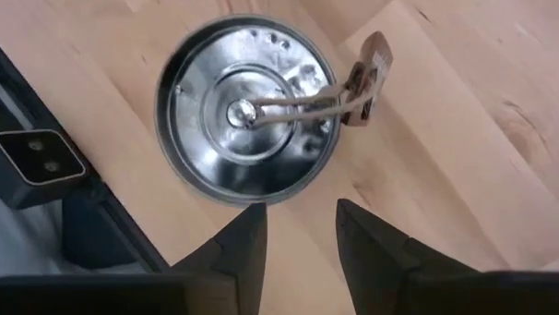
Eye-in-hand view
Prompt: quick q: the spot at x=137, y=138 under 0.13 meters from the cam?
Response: No.

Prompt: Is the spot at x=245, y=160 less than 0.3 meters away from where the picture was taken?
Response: Yes.

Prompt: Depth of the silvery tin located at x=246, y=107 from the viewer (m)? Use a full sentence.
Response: Relative to the camera, the silvery tin located at x=246, y=107 sits at a depth of 0.190 meters.

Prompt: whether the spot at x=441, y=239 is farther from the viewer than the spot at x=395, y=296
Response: Yes.

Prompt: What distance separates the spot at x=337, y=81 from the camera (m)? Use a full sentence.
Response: The distance from the camera to the spot at x=337, y=81 is 0.194 meters.

